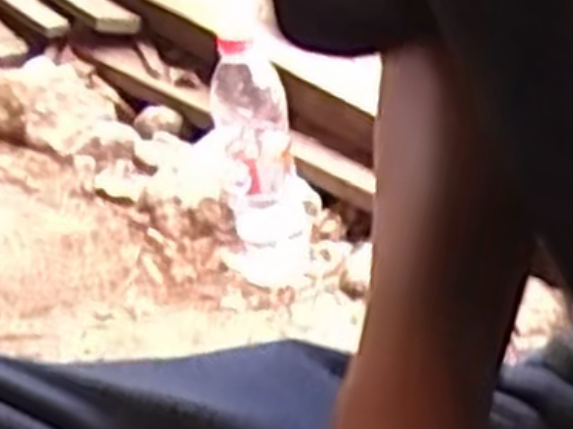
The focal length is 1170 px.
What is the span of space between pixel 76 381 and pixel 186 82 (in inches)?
40.78

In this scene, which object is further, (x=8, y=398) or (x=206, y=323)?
(x=206, y=323)

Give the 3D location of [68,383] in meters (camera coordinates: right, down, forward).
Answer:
(-0.074, 0.057, 0.397)

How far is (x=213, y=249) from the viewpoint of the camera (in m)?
1.103

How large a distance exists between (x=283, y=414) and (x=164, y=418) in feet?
0.133

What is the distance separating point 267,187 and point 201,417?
61.6 centimetres

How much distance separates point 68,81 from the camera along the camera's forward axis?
4.705ft

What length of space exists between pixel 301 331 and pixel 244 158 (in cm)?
16.2

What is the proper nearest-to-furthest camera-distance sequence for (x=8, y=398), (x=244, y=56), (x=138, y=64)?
(x=8, y=398) → (x=244, y=56) → (x=138, y=64)

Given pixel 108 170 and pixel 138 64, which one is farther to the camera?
pixel 138 64

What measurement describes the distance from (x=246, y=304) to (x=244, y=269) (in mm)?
52

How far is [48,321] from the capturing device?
103.6cm

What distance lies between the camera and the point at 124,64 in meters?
1.458

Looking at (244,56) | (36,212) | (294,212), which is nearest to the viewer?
(244,56)

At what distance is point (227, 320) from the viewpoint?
101.5 cm

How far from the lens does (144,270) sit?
1092 millimetres

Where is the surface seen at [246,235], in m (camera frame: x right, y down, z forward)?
(-0.036, 0.019, 1.062)

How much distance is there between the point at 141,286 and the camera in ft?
3.525

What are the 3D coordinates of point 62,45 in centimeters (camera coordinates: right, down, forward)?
(-28.8, -21.7, 153.0)

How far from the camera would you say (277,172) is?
1007 millimetres

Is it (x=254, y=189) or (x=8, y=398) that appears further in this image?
(x=254, y=189)

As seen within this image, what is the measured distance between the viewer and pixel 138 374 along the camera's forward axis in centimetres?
40.2

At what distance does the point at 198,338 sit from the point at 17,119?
47.7 centimetres
